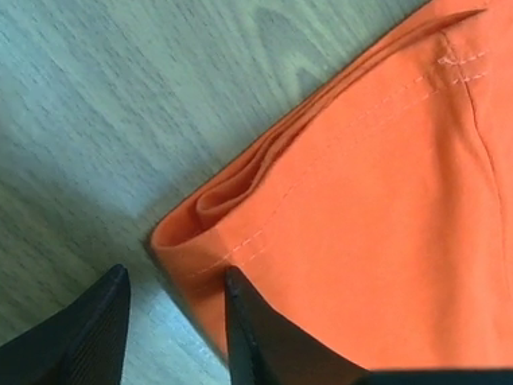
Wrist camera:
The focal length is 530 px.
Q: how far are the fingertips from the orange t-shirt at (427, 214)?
108 mm.

